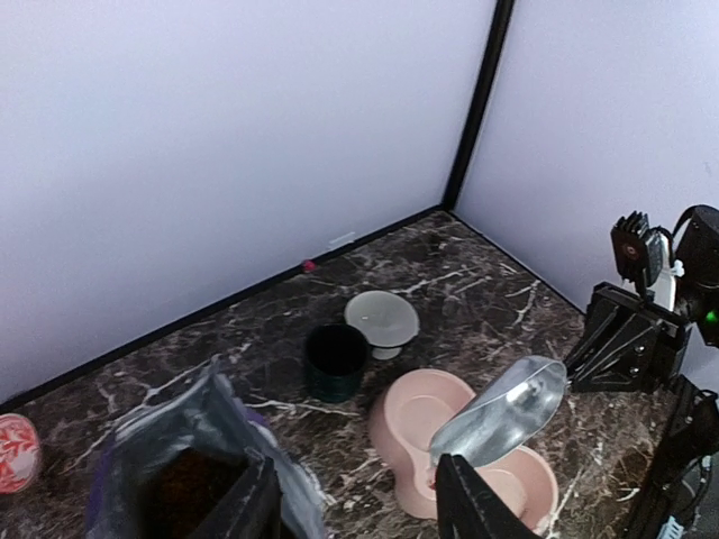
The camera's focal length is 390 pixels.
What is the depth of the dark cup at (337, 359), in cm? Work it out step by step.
True size ≈ 11.1 cm
Edges: (337, 323), (337, 402)
Size in the image = 402 - 323 = 79 px
Depth = focal length · true size / size in the image = 390 · 11.1 / 79 = 54.8 cm
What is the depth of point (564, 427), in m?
0.52
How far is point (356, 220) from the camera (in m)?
0.79
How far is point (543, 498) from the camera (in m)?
0.41
